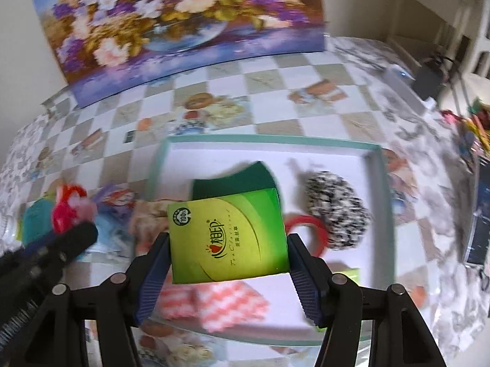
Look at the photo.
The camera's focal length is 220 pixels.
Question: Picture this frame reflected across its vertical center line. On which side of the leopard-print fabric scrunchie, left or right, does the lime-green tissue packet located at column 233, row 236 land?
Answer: right

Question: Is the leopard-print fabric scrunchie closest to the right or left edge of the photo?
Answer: right

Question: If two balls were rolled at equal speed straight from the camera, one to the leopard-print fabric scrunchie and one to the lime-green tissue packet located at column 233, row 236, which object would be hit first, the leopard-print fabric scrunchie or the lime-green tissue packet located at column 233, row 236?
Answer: the lime-green tissue packet

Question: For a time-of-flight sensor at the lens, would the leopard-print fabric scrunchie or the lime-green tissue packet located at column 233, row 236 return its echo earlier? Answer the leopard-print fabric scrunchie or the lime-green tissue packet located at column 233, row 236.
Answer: the lime-green tissue packet

